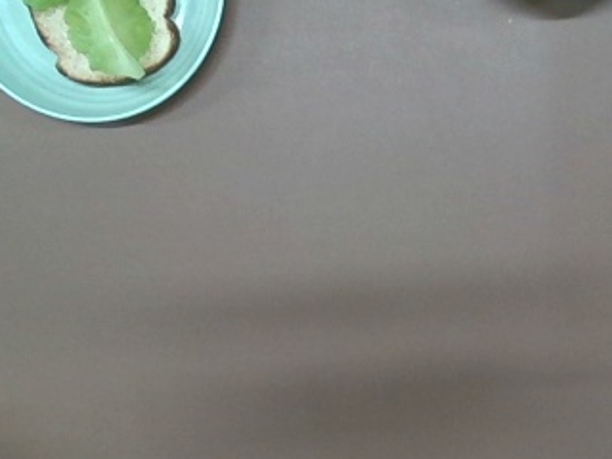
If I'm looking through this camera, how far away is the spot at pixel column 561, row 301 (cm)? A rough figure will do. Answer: 55 cm.
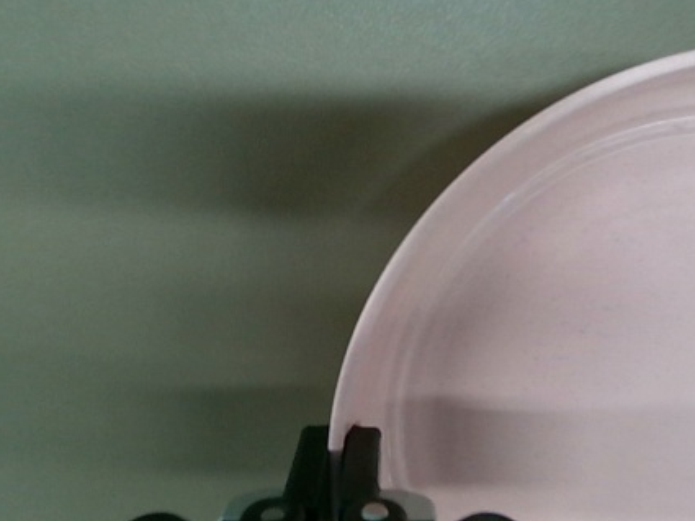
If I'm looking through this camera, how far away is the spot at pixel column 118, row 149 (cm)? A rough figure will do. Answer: 17 cm.
